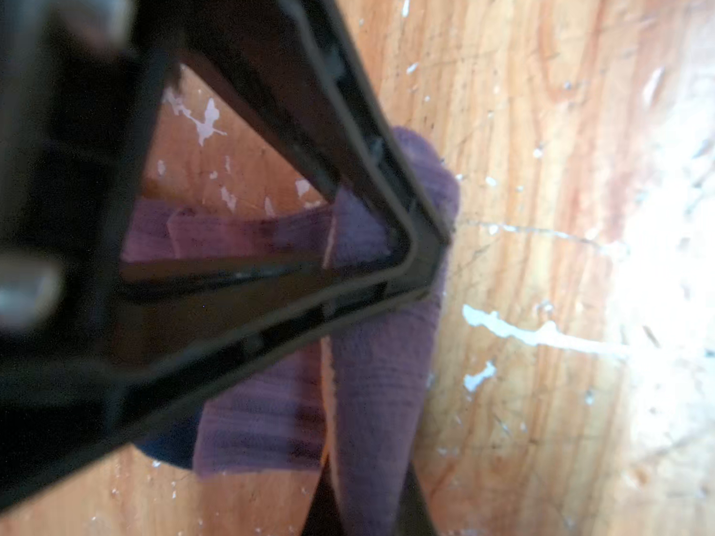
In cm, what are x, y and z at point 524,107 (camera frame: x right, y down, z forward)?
(4.1, -3.7, 7.8)

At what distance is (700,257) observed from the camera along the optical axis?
0.218 feet

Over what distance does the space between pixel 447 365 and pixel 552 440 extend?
0.031 metres

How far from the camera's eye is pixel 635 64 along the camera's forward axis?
0.068 meters

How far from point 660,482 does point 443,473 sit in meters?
0.052

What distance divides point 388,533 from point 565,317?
61 millimetres

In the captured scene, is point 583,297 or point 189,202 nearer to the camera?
point 583,297

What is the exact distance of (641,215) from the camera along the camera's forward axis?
0.070 m

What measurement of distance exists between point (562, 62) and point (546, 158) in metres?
0.020

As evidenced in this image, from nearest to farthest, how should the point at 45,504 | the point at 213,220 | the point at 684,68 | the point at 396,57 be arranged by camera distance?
the point at 684,68 → the point at 396,57 → the point at 213,220 → the point at 45,504

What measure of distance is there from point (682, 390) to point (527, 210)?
0.164ft

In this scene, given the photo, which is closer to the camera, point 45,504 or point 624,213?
point 624,213

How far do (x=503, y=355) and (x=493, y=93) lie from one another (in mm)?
65

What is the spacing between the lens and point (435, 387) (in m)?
0.097

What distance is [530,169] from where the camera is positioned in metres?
0.079

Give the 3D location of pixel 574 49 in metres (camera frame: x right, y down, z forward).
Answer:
(0.050, -0.047, 0.072)

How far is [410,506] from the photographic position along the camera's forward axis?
68 mm

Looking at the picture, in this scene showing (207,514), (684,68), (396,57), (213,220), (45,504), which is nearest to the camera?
(684,68)

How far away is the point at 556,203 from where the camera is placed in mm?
77

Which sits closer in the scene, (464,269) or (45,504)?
(464,269)

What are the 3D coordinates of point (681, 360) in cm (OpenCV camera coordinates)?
(7.2, 1.9, 7.0)

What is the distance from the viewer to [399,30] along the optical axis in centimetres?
9.0

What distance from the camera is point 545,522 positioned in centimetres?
8.7
